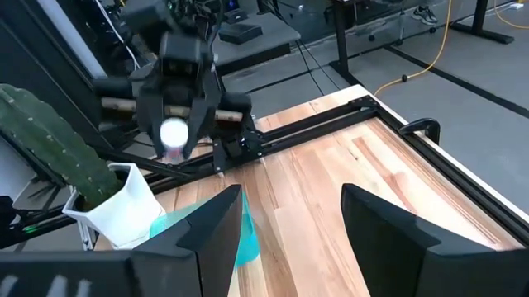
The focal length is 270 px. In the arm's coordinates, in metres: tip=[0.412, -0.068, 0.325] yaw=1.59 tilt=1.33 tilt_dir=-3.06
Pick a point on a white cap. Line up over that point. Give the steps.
White cap: at (173, 129)
Where the gripper would land: below the image
Gap right in the image ≈ -0.123 m
Gap up in the image ≈ 0.159 m
Image right, in the arm's axes = (cos(yaw), sin(yaw)) = (cos(1.59), sin(1.59)) = (-0.019, 1.000)
Image up, in the arm's axes = (-sin(yaw), cos(yaw)) = (-1.000, -0.019)
Move = gap right × image right + gap up × image up = -0.123 × (-0.019, 1.000) + 0.159 × (-1.000, -0.019) = (-0.157, -0.126) m
Target = tip + move = (0.412, -0.068) + (-0.157, -0.126) = (0.255, -0.194) m
Distance to move = √((-0.157)² + (-0.126)²) = 0.201 m
Already lined up (within 0.02 m)? 0.201 ≥ 0.02, so no
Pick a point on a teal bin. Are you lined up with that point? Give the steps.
Teal bin: at (249, 243)
Where the gripper would land: below the image
Gap right in the image ≈ -0.118 m
Gap up in the image ≈ 0.186 m
Image right, in the arm's axes = (cos(yaw), sin(yaw)) = (cos(1.59), sin(1.59)) = (-0.019, 1.000)
Image up, in the arm's axes = (-sin(yaw), cos(yaw)) = (-1.000, -0.019)
Move = gap right × image right + gap up × image up = -0.118 × (-0.019, 1.000) + 0.186 × (-1.000, -0.019) = (-0.184, -0.122) m
Target = tip + move = (0.412, -0.068) + (-0.184, -0.122) = (0.228, -0.190) m
Distance to move = √((-0.184)² + (-0.122)²) = 0.221 m
Lined up (within 0.02 m)? 0.221 ≥ 0.02, so no
